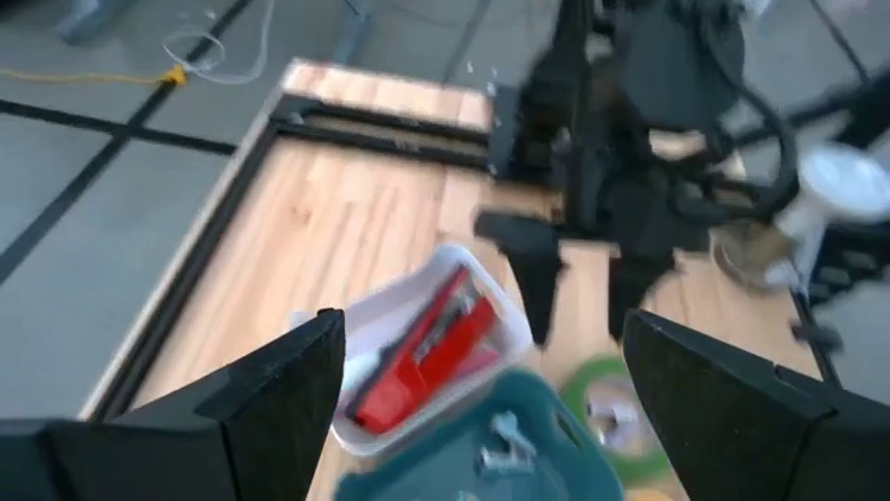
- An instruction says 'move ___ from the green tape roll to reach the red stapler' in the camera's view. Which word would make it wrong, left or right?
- Right
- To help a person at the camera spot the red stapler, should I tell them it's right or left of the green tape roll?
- Left
